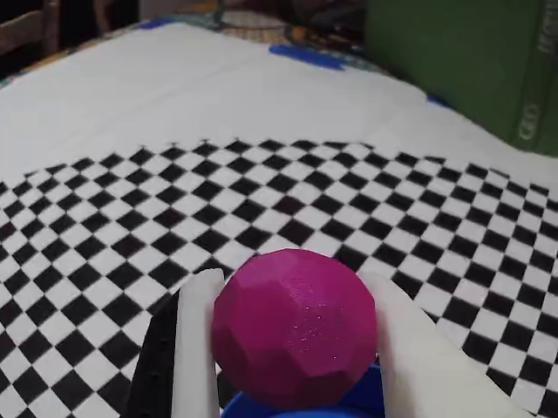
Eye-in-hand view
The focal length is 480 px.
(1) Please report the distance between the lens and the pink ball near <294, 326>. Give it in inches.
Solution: Approximately 3.4 in
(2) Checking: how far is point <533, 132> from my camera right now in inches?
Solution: Approximately 17.2 in
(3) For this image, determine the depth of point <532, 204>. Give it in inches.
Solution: Approximately 14.9 in
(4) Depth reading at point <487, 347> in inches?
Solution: Approximately 10.0 in
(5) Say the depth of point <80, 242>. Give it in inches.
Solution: Approximately 11.5 in
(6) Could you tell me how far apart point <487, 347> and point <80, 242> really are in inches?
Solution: Approximately 10.7 in
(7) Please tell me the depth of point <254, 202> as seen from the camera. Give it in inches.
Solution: Approximately 13.6 in
